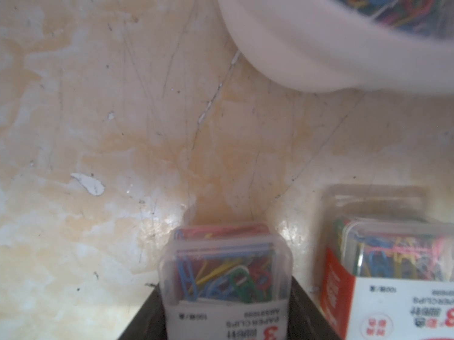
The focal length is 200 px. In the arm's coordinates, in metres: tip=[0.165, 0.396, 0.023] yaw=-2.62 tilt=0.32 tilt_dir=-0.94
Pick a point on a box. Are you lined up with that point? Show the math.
Box: at (401, 269)
Spot straight below the gripper: (226, 294)
Offset right in the image: about 0.073 m
Offset up in the image: about 0.017 m
Image right, in the arm's axes = (cos(yaw), sin(yaw)) = (cos(-2.62), sin(-2.62)) = (-0.867, -0.498)
Image up, in the arm's axes = (-sin(yaw), cos(yaw)) = (0.498, -0.867)
Move = offset right * image right + offset up * image up = 0.073 * (-0.867, -0.498) + 0.017 * (0.498, -0.867) = (-0.055, -0.051) m
Goal = tip + move = (0.165, 0.396) + (-0.055, -0.051) = (0.110, 0.345) m
Length of the move = sqrt((-0.055)^2 + (-0.051)^2) = 0.075 m
Lined up (within 0.02 m)? 0.075 >= 0.02, so no
